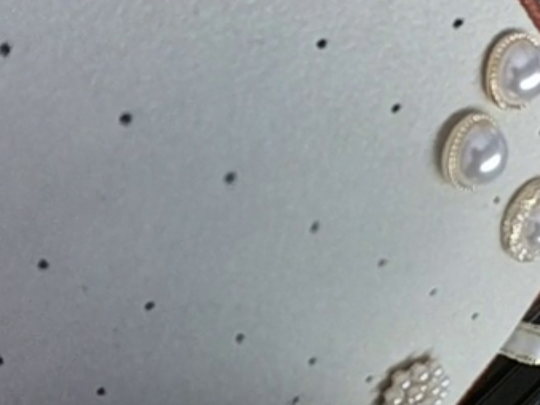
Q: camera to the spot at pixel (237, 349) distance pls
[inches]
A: I'd estimate 2.9 in.
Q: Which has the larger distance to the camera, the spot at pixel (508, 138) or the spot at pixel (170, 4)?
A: The spot at pixel (508, 138) is further away.
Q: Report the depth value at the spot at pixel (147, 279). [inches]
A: The camera is 2.5 in from the spot at pixel (147, 279).
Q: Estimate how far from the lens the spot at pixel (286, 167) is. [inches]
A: The spot at pixel (286, 167) sits about 2.6 in away.
